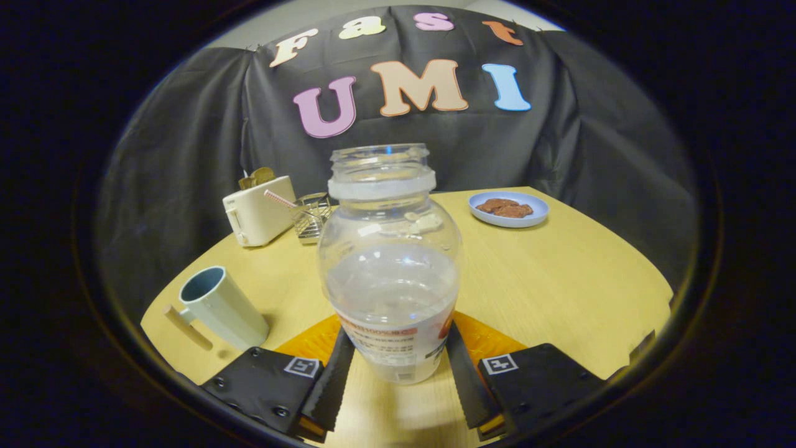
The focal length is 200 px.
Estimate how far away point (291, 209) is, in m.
0.36
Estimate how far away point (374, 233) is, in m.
0.07
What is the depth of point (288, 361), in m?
0.06
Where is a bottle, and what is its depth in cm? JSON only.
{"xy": [390, 257], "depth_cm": 7.3}
